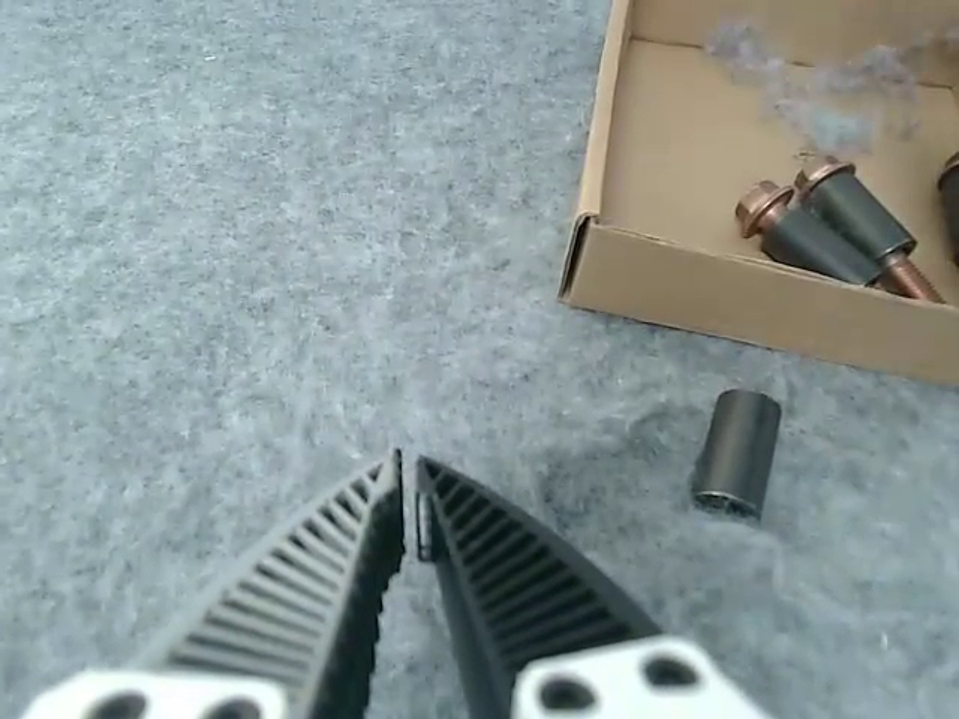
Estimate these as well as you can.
[request] I need to know which is nearer the camera, the grey bench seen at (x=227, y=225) or the loose sleeve.
[reply] loose sleeve
[request] What's the biggest dimension of the loose sleeve? Use centimetres. Leave out the unit.
[reply] 3.3
